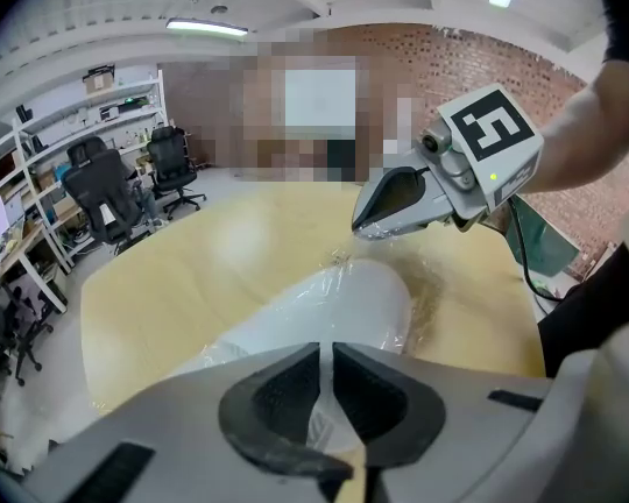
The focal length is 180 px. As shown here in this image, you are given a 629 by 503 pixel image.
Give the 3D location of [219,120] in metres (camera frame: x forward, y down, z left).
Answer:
(3.347, -3.072, 2.237)

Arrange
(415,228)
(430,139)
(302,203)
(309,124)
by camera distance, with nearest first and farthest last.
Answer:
1. (430,139)
2. (415,228)
3. (302,203)
4. (309,124)

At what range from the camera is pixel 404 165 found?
0.162 meters

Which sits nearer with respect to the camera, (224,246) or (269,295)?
(269,295)

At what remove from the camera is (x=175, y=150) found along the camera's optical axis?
1883 millimetres

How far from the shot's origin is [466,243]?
0.816 ft

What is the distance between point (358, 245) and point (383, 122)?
2597 mm

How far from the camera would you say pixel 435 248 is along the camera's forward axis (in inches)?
9.35

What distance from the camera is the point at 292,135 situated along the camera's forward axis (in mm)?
2386

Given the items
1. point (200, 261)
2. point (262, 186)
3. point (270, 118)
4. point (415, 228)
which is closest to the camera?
point (415, 228)

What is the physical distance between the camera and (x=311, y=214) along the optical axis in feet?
1.052

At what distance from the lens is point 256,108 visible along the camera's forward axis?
9.008ft

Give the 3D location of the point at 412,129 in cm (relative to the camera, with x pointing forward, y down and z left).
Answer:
(180.3, -156.6, -122.2)

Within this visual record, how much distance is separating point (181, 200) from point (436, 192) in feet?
9.323

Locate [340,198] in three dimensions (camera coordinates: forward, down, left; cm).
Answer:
(38.4, -11.9, -5.8)

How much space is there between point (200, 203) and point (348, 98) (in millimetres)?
2369

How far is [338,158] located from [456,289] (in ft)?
8.095

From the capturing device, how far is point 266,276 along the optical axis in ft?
0.656

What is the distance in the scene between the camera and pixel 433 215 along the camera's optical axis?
144mm

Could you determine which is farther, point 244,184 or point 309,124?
point 244,184

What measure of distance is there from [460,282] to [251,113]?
407.1cm

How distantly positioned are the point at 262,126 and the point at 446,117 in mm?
3693

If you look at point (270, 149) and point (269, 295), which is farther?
point (270, 149)
